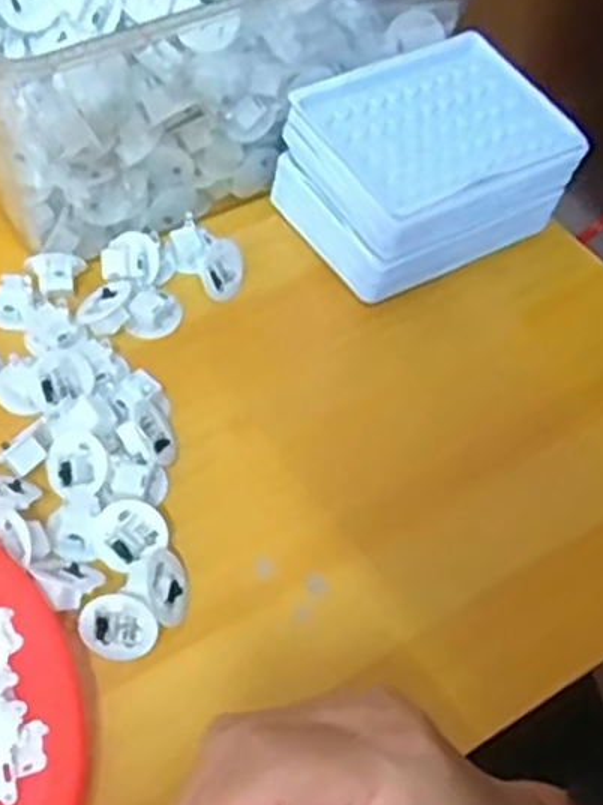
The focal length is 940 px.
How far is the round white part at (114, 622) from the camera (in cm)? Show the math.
Edge pixels: (77, 626), (159, 626)
Actual span ≈ 3.4 cm
Span in pixels = 159 - 77 = 82 px
Distance = focal length × actual span / span in pixels = 940 × 3.4 / 82 = 39.0 cm
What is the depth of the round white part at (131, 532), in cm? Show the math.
Edge pixels: (96, 552), (160, 513)
Actual span ≈ 3.4 cm
Span in pixels = √((160 - 96)² + (552 - 513)²) = 75 px
Distance = focal length × actual span / span in pixels = 940 × 3.4 / 75 = 42.6 cm
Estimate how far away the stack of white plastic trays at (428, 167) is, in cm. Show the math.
Edge pixels: (285, 220), (557, 106)
Actual span ≈ 16.3 cm
Span in pixels = √((557 - 285)² + (220 - 106)²) = 295 px
Distance = focal length × actual span / span in pixels = 940 × 16.3 / 295 = 51.9 cm
